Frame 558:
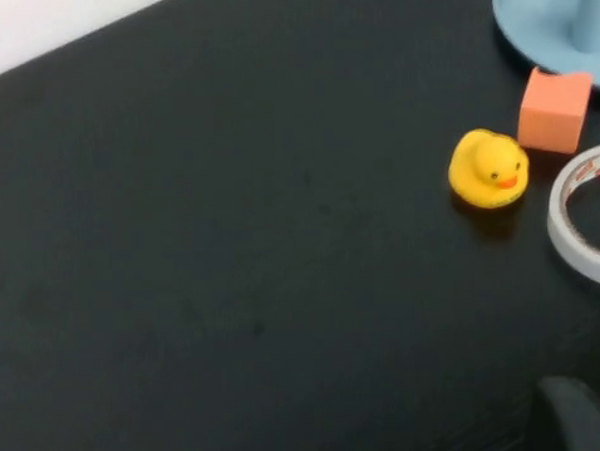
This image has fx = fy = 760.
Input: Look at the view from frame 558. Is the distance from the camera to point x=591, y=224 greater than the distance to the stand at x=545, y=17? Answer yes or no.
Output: No.
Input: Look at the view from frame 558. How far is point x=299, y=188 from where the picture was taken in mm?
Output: 496 millimeters.
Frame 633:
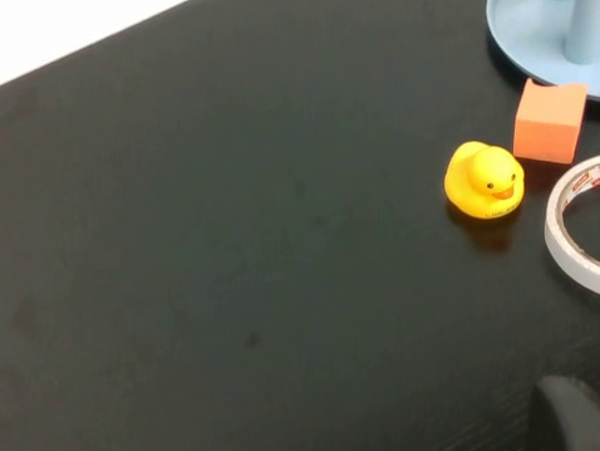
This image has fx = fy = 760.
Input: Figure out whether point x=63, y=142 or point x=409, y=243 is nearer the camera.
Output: Point x=409, y=243.
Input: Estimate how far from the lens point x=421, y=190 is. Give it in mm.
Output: 479 millimeters.
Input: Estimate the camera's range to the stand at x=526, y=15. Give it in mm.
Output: 552 millimeters.
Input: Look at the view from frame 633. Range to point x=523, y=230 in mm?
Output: 450 millimeters.
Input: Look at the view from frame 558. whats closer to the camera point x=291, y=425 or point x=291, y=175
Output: Point x=291, y=425.
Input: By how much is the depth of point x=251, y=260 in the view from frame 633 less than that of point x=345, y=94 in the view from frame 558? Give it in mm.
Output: 74 millimeters.
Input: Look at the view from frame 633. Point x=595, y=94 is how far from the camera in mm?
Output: 501 millimeters.
